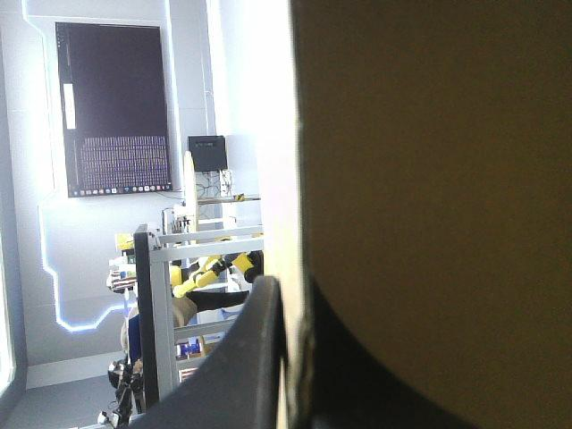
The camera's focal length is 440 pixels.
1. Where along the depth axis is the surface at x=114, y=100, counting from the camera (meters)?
About 5.2 m.
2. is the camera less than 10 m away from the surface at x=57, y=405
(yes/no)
yes
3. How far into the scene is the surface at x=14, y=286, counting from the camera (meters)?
It's 4.9 m away.
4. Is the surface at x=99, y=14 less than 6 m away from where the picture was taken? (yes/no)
yes
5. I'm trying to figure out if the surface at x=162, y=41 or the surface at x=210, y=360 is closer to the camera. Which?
The surface at x=210, y=360 is the nearer one.
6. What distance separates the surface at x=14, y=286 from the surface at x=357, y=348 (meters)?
~5.7 m
